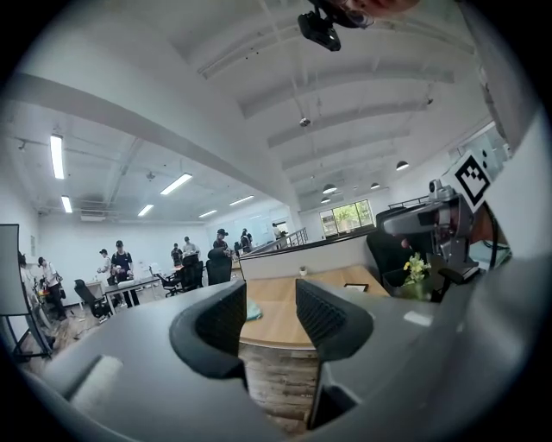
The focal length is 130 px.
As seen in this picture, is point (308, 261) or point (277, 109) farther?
point (277, 109)

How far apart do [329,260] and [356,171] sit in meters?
6.681

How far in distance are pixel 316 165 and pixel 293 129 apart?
91.91 inches

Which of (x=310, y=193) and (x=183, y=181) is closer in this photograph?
(x=183, y=181)

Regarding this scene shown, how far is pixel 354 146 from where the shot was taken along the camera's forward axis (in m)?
4.120

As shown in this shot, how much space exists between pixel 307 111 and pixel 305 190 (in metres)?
4.074

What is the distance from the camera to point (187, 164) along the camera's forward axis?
3271 mm

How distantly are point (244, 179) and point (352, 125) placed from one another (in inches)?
153.93

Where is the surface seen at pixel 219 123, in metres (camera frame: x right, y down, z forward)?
(-0.707, -1.270, 1.445)

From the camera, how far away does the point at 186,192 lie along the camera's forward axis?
4846 mm

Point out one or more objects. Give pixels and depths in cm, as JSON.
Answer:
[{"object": "pouch", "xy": [254, 310], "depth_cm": 69.7}]

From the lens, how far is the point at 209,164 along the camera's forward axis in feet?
4.631

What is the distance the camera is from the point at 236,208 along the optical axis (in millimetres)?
6453

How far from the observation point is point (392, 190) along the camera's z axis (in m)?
5.457

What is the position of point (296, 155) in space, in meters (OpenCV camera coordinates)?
(0.867, -2.316, 4.467)

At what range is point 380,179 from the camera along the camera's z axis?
5651 millimetres

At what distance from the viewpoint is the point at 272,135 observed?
3.339 m

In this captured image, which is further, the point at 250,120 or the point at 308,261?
the point at 250,120
